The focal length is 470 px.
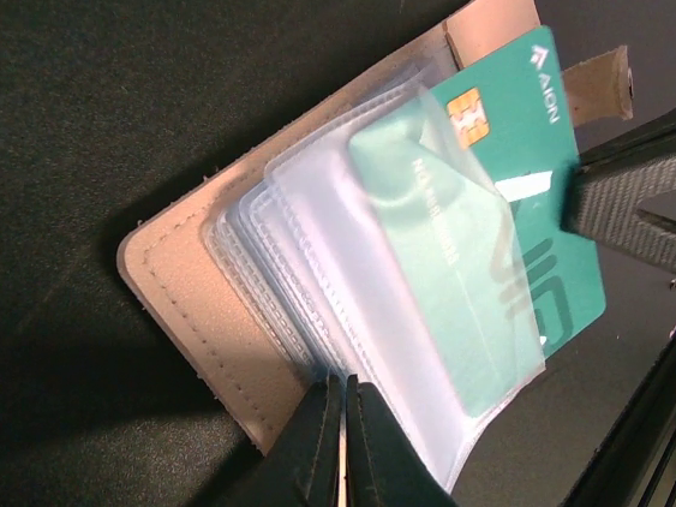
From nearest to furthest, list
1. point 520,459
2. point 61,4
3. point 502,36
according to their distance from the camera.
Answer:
point 61,4 < point 502,36 < point 520,459

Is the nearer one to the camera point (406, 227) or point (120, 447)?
point (120, 447)

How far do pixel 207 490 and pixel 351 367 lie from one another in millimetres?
34

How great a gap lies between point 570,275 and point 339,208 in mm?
76

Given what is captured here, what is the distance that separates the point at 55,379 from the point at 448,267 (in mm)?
76

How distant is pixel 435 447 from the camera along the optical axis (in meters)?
0.115

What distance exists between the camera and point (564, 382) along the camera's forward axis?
0.600ft

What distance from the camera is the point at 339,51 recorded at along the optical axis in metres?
0.105

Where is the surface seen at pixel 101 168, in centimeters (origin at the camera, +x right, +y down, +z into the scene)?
(-3.7, -1.3, 7.3)

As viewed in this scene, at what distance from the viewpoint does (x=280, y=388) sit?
0.090 meters

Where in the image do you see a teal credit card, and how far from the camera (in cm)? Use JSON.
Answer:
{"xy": [519, 228], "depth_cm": 11.4}

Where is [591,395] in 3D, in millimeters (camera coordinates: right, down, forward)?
(108, 61, 200)

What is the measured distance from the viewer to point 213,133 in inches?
3.36

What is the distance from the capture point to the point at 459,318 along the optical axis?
0.110 m

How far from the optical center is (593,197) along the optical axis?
0.113 metres

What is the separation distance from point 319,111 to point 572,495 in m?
0.196

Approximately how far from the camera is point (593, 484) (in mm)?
215
